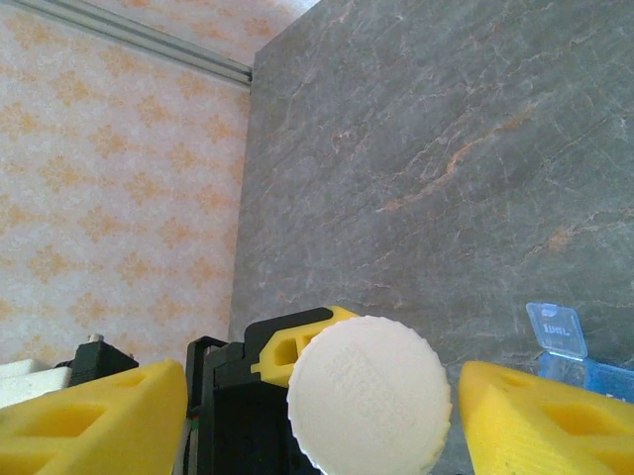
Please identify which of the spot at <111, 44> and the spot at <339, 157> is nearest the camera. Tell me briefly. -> The spot at <339, 157> sits closer.
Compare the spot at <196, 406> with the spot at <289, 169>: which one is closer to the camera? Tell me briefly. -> The spot at <196, 406> is the nearer one.
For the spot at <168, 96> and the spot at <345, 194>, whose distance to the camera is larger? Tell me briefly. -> That would be the spot at <168, 96>.
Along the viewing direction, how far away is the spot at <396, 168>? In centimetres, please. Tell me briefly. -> 40.2 cm from the camera.
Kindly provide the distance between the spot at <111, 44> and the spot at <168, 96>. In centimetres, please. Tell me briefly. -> Best guess: 11.9 cm.
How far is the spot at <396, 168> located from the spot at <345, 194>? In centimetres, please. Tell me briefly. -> That's roughly 8.4 cm.
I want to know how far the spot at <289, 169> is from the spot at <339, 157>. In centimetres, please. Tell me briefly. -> Roughly 11.6 cm.
